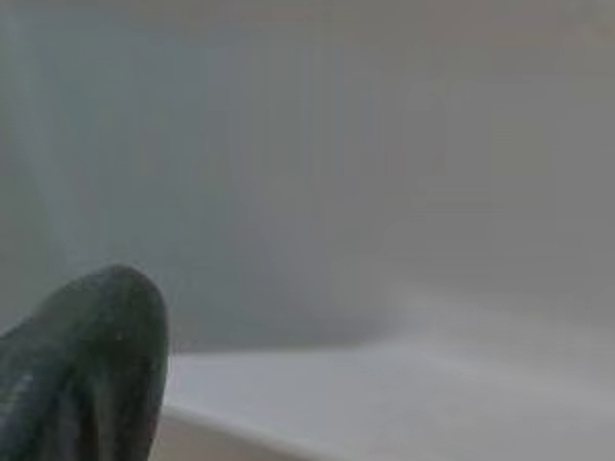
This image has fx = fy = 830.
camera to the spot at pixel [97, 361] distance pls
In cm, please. 8.1 centimetres
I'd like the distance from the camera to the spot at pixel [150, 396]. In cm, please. 9.6 centimetres
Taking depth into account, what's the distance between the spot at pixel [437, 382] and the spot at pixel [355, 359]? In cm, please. 3.6 centimetres
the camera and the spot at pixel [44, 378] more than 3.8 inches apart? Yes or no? no
